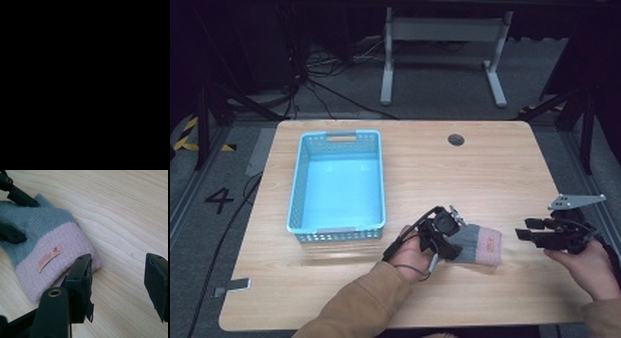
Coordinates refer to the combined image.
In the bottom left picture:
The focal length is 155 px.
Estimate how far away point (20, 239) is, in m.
0.190
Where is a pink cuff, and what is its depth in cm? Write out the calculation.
Position in the image: (51, 264)
Endpoints: (19, 280), (89, 241)
Size in pixels = √((89 − 19)² + (280 − 241)²) = 80 px
True size ≈ 9.3 cm
Depth = focal length × true size / size in pixels = 155 × 9.3 / 80 = 18.0 cm
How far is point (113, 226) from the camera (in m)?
0.204
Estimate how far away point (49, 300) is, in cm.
6.3
